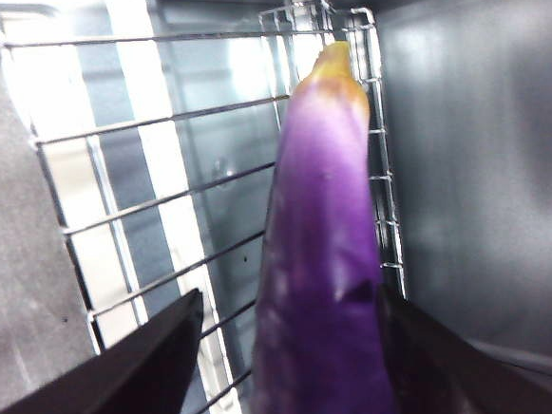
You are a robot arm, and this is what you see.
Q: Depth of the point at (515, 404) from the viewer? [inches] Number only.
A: 2.6
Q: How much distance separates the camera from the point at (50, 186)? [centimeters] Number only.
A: 16.7
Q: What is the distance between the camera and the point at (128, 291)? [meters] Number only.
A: 0.196
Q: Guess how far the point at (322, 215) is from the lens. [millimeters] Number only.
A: 124
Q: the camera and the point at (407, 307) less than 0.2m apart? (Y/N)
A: Y
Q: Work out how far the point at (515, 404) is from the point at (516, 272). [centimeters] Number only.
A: 20.7
